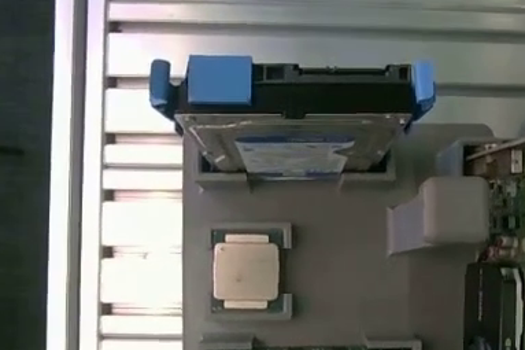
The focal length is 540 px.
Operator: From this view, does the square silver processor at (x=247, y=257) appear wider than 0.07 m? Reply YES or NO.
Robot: NO.
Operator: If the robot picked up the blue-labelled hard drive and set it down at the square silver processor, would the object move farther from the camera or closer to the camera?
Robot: farther
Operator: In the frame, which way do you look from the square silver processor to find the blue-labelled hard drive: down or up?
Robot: up
